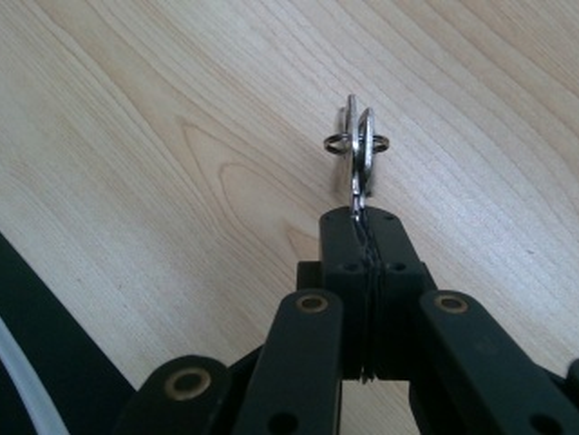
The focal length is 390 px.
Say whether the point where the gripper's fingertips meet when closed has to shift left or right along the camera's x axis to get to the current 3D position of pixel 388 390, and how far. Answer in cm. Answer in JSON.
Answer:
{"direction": "right", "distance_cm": 2.4}

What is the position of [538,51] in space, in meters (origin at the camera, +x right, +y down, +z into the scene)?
(0.113, -0.075, 0.168)

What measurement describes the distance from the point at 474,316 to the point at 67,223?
19.0cm

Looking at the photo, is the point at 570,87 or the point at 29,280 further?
the point at 29,280

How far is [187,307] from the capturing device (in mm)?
184

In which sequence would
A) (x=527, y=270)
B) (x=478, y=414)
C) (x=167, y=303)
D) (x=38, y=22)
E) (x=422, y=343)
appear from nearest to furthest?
(x=478, y=414), (x=422, y=343), (x=527, y=270), (x=167, y=303), (x=38, y=22)

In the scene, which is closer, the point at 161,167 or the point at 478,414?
the point at 478,414

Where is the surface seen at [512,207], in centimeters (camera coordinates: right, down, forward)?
(9.9, -0.4, 16.5)

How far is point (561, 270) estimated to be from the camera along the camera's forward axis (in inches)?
6.30

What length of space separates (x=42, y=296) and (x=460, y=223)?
19.7 cm

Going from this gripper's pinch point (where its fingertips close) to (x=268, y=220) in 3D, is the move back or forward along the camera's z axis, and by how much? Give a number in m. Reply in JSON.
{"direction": "forward", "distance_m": 0.070}

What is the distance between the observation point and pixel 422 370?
7.0 cm

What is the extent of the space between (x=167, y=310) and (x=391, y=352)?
0.433ft

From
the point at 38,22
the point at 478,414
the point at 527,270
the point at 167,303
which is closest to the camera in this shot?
the point at 478,414

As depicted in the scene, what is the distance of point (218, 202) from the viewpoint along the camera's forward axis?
0.609ft

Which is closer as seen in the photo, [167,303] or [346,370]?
[346,370]

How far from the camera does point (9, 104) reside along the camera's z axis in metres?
0.21

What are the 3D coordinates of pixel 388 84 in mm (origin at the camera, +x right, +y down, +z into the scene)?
(46, -61, 178)

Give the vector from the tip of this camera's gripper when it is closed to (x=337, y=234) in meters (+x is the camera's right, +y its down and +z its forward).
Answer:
(-0.007, -0.002, -0.015)

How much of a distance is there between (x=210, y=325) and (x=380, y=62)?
14.4 centimetres

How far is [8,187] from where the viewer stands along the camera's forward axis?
203mm

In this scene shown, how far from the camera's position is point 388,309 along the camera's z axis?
7.8 centimetres

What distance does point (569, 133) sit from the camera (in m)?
0.16

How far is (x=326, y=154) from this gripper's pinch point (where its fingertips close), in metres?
0.08

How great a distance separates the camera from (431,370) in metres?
0.07

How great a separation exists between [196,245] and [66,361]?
8.2 centimetres

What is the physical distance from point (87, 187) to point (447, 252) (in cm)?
17.1
